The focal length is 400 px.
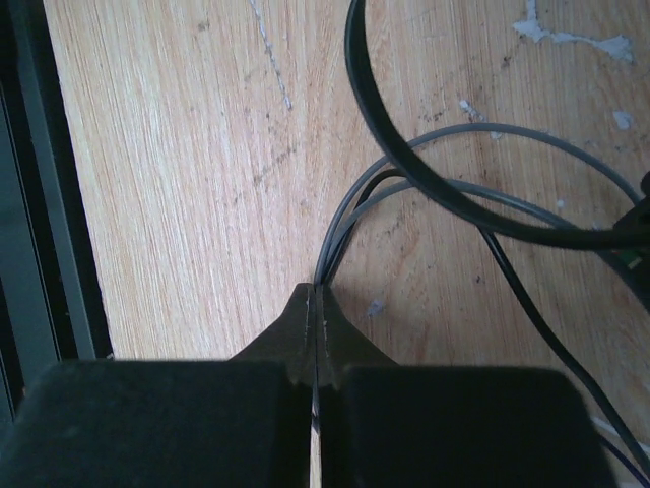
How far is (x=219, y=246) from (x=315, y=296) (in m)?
0.051

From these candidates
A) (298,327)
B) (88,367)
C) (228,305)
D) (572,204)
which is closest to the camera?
(88,367)

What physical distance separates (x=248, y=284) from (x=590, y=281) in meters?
0.127

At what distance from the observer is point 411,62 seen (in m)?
0.144

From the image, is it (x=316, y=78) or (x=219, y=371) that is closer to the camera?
(x=219, y=371)

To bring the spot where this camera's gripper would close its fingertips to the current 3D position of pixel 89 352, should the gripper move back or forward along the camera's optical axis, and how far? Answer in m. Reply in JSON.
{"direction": "forward", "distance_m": 0.022}

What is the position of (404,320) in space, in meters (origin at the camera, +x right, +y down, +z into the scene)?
(0.029, 0.028, 0.152)

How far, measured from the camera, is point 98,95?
16.2 centimetres

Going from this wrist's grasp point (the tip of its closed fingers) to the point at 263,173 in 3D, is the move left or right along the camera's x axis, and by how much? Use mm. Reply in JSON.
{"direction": "left", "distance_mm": 19}

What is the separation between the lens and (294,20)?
0.148m

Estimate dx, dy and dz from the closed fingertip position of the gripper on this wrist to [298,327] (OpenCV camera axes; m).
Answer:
(-0.002, 0.002, -0.050)

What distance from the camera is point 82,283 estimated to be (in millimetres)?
169

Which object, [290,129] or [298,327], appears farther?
[290,129]

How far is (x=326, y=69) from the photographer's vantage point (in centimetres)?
14.8

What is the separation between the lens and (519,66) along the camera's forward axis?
13.9 centimetres

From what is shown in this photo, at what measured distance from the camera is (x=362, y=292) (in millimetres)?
153

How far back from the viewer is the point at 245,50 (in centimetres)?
15.2

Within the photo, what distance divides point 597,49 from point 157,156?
0.166 m

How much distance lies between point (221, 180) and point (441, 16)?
0.101 metres

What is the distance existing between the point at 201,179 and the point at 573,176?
138 mm

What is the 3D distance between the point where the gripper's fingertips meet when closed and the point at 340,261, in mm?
17

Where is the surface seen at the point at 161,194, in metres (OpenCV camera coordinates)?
(-0.067, -0.021, 0.161)

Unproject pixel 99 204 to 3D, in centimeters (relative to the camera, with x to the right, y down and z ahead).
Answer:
(-9.6, -1.7, 16.6)

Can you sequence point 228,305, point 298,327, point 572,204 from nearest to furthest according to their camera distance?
point 298,327 → point 572,204 → point 228,305

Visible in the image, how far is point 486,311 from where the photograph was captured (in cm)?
14.7

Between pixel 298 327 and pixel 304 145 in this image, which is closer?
pixel 298 327

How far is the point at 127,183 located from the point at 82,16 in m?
0.069
